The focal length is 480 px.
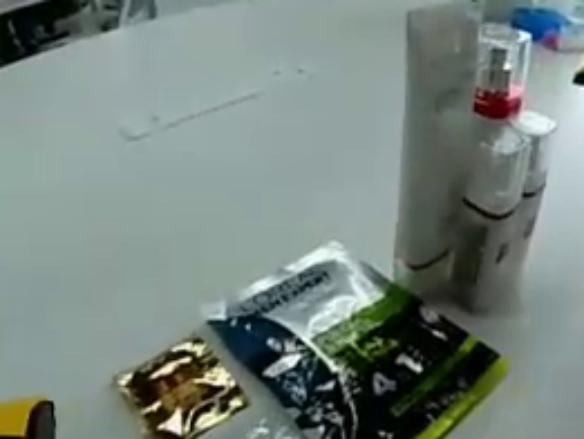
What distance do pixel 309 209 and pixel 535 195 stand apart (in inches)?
7.50

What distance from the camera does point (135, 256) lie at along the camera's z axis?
14.23 inches

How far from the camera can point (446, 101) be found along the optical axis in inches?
8.89

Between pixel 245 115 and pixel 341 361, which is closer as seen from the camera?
pixel 341 361

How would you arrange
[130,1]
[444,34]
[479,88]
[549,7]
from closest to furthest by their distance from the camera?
1. [444,34]
2. [479,88]
3. [549,7]
4. [130,1]

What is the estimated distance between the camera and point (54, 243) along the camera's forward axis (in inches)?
14.94

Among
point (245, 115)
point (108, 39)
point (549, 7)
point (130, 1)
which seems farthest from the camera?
point (130, 1)

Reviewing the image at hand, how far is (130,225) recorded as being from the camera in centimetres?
39.5

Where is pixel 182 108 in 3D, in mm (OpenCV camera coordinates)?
(-142, -139, 584)

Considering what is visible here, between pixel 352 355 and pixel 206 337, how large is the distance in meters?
0.09

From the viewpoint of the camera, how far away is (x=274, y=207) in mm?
402

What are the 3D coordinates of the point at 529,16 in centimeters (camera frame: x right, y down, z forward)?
(45.8, -39.3, 77.9)

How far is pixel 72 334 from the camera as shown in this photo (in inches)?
11.75

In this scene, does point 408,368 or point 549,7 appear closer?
point 408,368

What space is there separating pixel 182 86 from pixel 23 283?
0.40 meters

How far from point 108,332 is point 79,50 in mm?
794

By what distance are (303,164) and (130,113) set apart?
274 mm

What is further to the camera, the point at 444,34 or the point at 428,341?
the point at 428,341

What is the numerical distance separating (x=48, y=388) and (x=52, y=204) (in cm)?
21.9

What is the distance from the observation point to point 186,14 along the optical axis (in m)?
1.04

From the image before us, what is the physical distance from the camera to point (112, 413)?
250mm

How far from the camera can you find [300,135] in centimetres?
50.5

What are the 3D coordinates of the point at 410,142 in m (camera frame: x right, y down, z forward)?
(0.061, -0.040, 0.238)
